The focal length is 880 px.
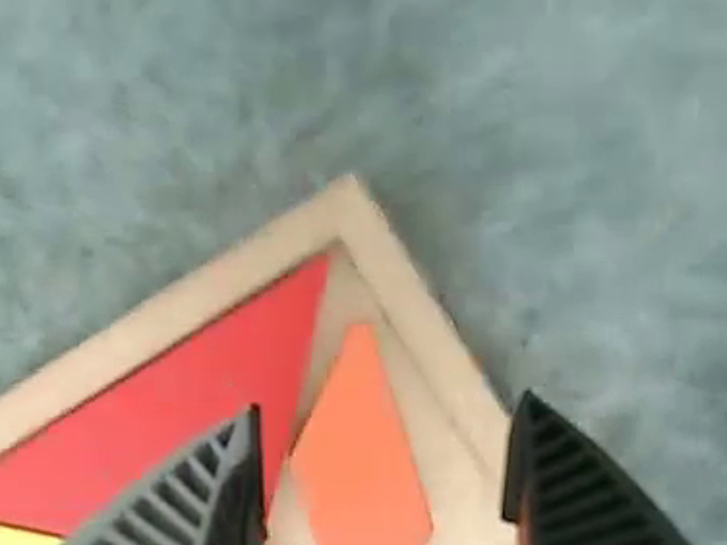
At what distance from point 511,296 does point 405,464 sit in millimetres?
40

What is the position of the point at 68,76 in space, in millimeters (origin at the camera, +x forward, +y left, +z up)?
(163, 54, 36)

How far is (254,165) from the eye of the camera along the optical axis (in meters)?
0.168

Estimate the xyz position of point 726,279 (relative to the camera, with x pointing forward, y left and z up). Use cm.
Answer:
(17.8, -7.2, -0.1)

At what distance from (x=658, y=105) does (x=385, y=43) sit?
0.179 ft

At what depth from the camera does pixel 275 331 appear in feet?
0.537

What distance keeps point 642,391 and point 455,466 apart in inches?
1.67

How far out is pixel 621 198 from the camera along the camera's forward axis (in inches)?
6.92

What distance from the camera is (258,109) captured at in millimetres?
166

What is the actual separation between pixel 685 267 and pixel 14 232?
131 millimetres

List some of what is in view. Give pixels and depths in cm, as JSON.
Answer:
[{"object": "large red triangle", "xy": [155, 414], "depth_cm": 16.2}, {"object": "orange parallelogram", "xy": [364, 487], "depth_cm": 16.9}]

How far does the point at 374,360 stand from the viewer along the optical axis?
166 mm

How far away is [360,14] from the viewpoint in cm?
16.5

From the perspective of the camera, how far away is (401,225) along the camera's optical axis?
17.2 centimetres

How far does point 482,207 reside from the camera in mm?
174
